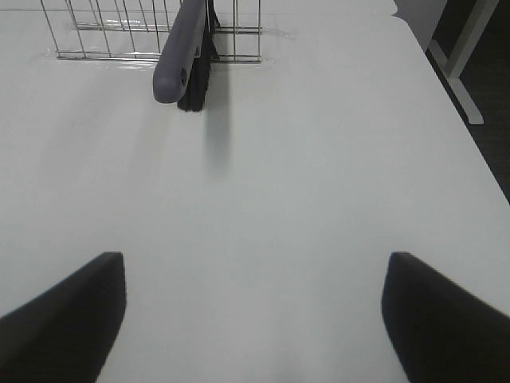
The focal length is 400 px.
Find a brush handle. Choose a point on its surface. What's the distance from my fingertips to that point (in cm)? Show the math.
Where the fingertips would meet: pixel (255, 281), depth ≈ 12.0 cm
Brush handle: pixel (170, 77), depth ≈ 34.8 cm
Forward = object depth − fingertip depth = 34.8 − 12.0 = 22.8 cm
Right of the fingertips ≈ -7.3 cm
Down from the fingertips ≈ -11.8 cm
Distance = √(forward² + right² + down²) = √(22.8² + (-7.3)² + (-11.8)²) = 26.7 cm
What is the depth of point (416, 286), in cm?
10.1
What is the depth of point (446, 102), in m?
0.552
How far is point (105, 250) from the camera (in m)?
0.387
